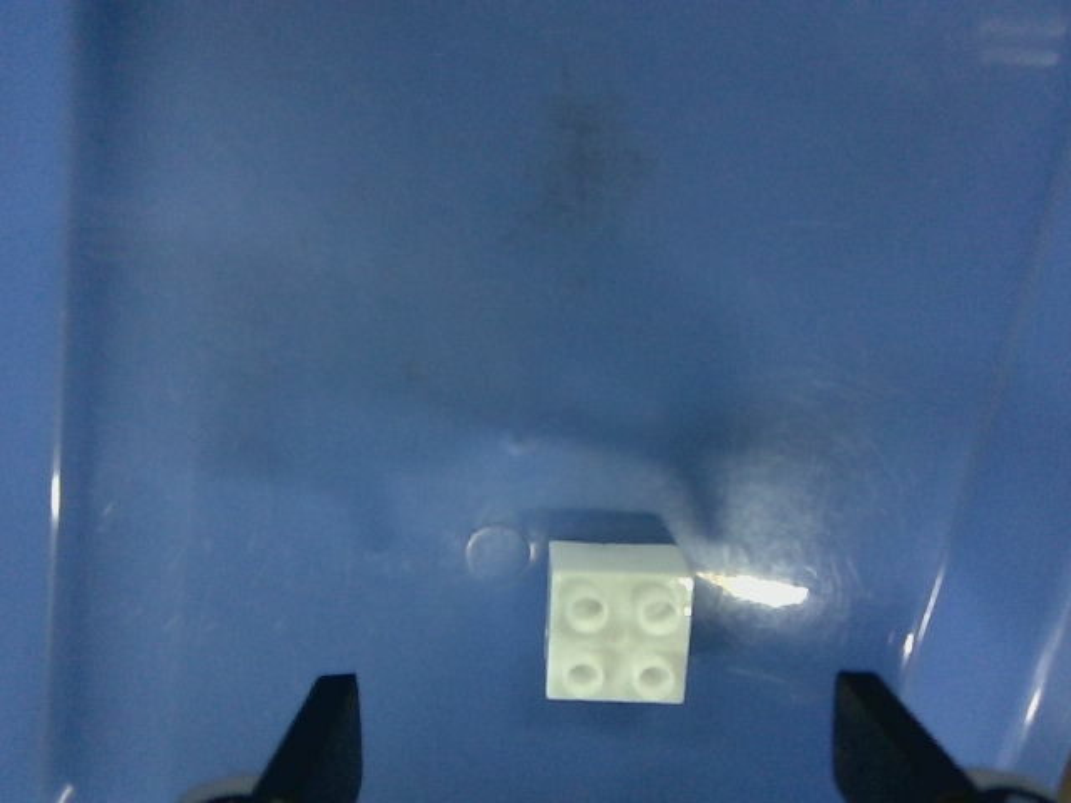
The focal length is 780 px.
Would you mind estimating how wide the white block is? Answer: Something like 32 millimeters.
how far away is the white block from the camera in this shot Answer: 173 millimeters, roughly.
